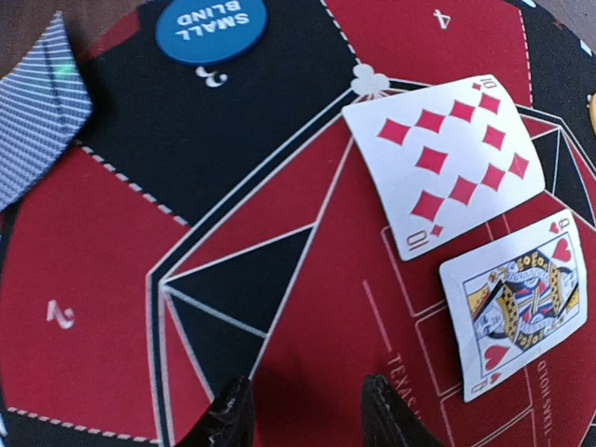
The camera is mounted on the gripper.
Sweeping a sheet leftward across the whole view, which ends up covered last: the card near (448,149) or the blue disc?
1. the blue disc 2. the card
1. the blue disc
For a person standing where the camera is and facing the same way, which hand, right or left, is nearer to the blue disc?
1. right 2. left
2. left
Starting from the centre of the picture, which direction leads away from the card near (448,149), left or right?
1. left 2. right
1. left
